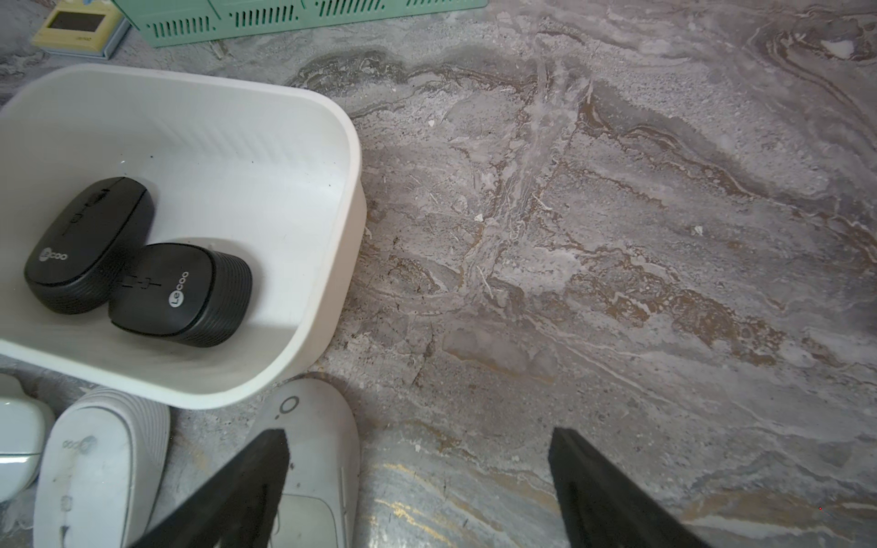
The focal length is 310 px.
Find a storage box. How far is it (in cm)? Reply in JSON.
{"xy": [242, 155], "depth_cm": 24.6}
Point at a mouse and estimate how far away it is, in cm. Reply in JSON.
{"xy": [92, 238], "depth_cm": 20.7}
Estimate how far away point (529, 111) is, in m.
0.243
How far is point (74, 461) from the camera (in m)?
0.166
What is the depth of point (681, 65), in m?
0.244
